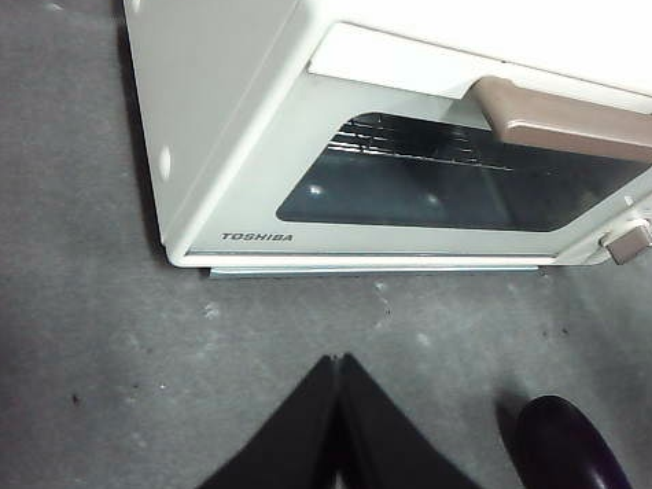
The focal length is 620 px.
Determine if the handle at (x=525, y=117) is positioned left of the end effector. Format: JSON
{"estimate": false}

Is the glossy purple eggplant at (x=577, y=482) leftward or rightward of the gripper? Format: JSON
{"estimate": "right"}

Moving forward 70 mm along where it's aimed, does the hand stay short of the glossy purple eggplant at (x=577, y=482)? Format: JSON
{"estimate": true}

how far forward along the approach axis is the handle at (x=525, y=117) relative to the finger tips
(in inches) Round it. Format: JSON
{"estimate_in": 5}

